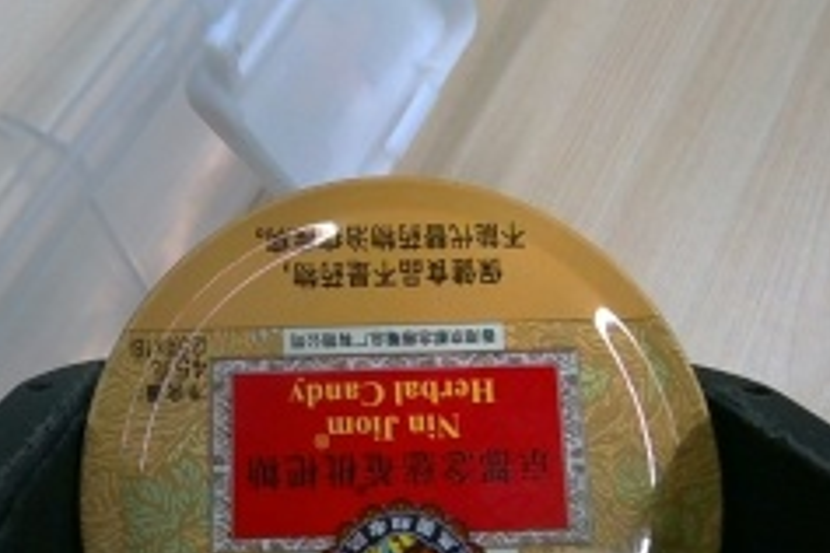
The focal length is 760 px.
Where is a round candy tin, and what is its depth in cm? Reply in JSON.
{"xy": [404, 477], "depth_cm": 7.6}
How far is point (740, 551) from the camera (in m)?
0.082
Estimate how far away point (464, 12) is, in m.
0.182
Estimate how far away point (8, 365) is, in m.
0.215
